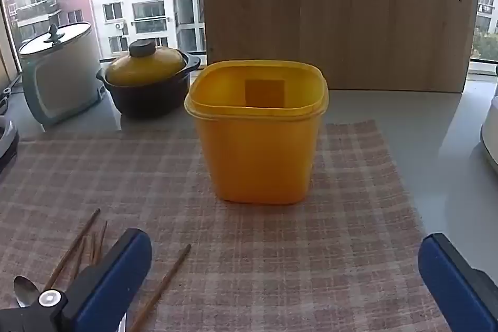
(1) If the white kettle were pushed sideways toward the image's nearest edge, would it go left or right?
Options: right | left
Solution: left
(2) After a horizontal flip of this frame, like a selfie preview, where would the white kettle appear: right or left?
Options: right | left
Solution: right
